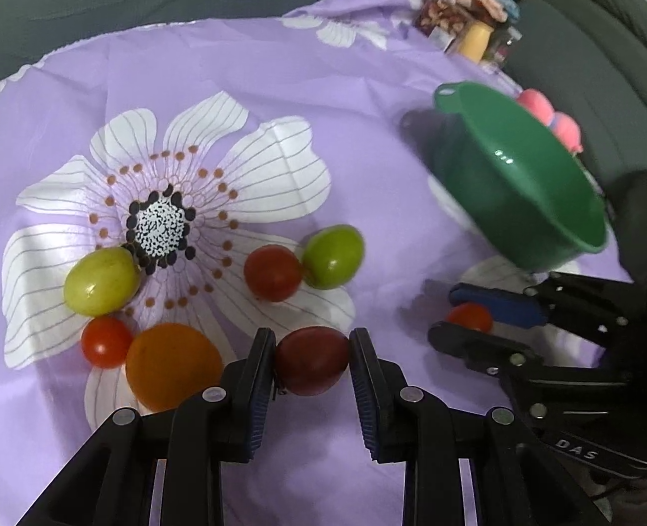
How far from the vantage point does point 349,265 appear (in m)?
0.172

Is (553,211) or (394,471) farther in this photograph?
(553,211)

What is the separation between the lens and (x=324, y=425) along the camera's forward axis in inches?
5.77

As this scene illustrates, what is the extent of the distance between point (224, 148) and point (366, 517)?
229 millimetres

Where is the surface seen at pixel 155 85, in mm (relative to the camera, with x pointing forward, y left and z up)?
(226, 159, 169)

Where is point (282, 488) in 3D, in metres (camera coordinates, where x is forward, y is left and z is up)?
(0.122, 0.019, -0.112)

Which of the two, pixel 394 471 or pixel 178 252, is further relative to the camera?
pixel 178 252

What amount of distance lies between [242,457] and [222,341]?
0.098 metres

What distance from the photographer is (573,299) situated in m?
0.130

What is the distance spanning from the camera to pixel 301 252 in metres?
0.193

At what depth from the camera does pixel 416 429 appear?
2.68 inches

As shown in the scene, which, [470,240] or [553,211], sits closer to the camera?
[470,240]

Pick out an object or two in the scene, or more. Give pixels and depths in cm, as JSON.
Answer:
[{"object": "red tomato", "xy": [311, 367], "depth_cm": 10.2}]

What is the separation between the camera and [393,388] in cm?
8.4

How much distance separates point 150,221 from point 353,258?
0.122 meters

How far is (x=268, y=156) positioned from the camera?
0.192 m

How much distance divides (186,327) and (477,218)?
8.32 inches

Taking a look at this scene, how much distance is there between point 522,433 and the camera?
0.057 m
